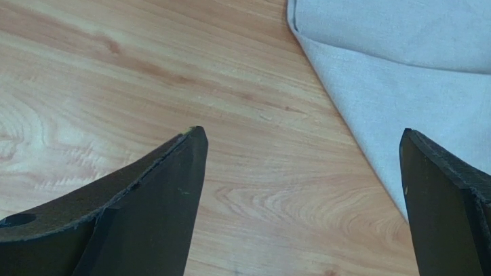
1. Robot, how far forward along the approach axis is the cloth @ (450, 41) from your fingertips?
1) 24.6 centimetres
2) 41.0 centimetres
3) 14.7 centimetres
1
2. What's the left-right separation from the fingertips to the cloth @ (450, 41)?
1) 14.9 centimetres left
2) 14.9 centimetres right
2
